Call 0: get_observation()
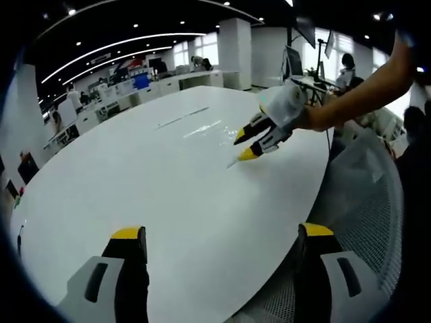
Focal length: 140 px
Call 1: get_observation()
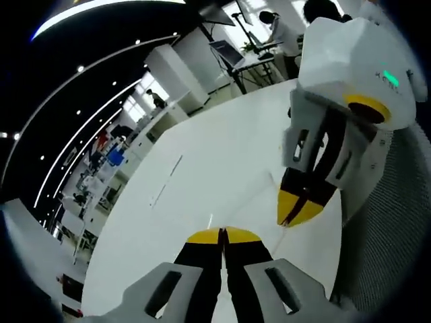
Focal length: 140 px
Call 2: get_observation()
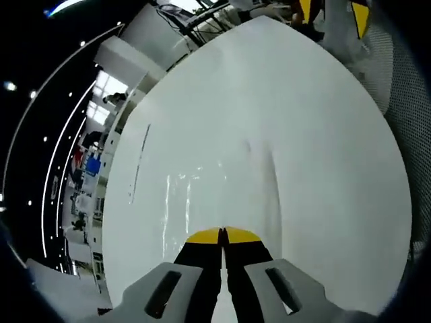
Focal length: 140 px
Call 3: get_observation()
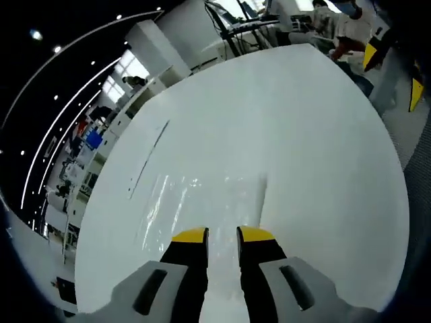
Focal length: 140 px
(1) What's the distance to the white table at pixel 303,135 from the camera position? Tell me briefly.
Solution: 7.7 in, roughly.
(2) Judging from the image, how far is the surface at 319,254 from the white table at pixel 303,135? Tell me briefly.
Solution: Close to 6.8 in.
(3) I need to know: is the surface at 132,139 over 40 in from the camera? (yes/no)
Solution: No.
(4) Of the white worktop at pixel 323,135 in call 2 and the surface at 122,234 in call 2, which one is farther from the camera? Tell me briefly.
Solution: The surface at 122,234 in call 2, it's more distant.
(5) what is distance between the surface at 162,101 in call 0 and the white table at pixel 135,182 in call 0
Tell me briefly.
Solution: It's about 30.0 in.
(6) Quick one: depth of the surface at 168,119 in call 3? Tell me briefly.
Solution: Maybe 18.6 in.
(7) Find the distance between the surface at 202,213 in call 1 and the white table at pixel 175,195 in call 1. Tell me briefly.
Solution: That's roughly 6.1 in.
